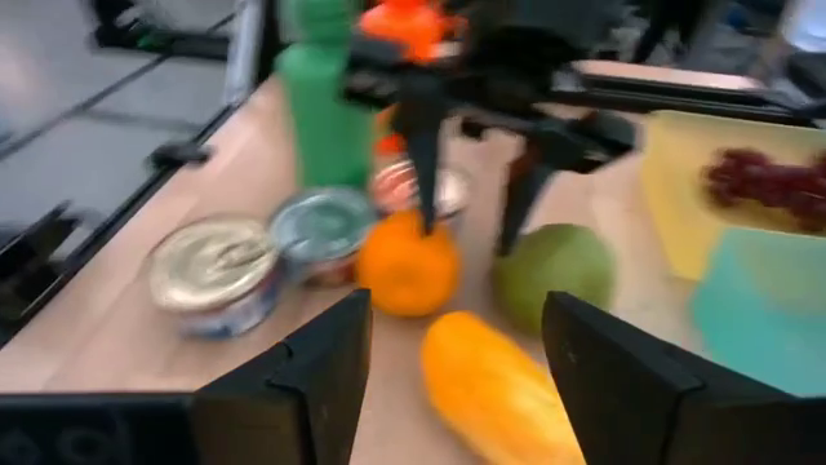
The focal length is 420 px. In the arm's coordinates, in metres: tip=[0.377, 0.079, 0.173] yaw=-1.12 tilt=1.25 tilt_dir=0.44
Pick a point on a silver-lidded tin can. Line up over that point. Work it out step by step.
Silver-lidded tin can: at (220, 271)
Spot straight below the gripper: below the image
Offset right in the image ≈ -0.138 m
Offset up in the image ≈ 0.127 m
Image right, in the arm's axes = (cos(yaw), sin(yaw)) = (cos(-1.12), sin(-1.12)) = (0.436, -0.900)
Image up, in the arm's axes = (-sin(yaw), cos(yaw)) = (0.900, 0.436)
Move = offset right * image right + offset up * image up = -0.138 * (0.436, -0.900) + 0.127 * (0.900, 0.436) = (0.054, 0.180) m
Goal = tip + move = (0.377, 0.079) + (0.054, 0.180) = (0.431, 0.259) m
Distance to move = sqrt(0.054^2 + 0.180^2) = 0.188 m
Lined up before the move (within 0.02 m)? 0.188 >= 0.02, so no
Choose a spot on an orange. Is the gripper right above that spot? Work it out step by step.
Orange: at (408, 265)
Spot straight below the gripper: below the image
Offset right in the image ≈ -0.012 m
Offset up in the image ≈ 0.121 m
Image right, in the arm's axes = (cos(yaw), sin(yaw)) = (cos(-1.12), sin(-1.12)) = (0.436, -0.900)
Image up, in the arm's axes = (-sin(yaw), cos(yaw)) = (0.900, 0.436)
Move = offset right * image right + offset up * image up = -0.012 * (0.436, -0.900) + 0.121 * (0.900, 0.436) = (0.104, 0.064) m
Goal = tip + move = (0.377, 0.079) + (0.104, 0.064) = (0.481, 0.143) m
Distance to move = sqrt(0.104^2 + 0.064^2) = 0.122 m
Lined up (within 0.02 m)? 0.122 >= 0.02, so no
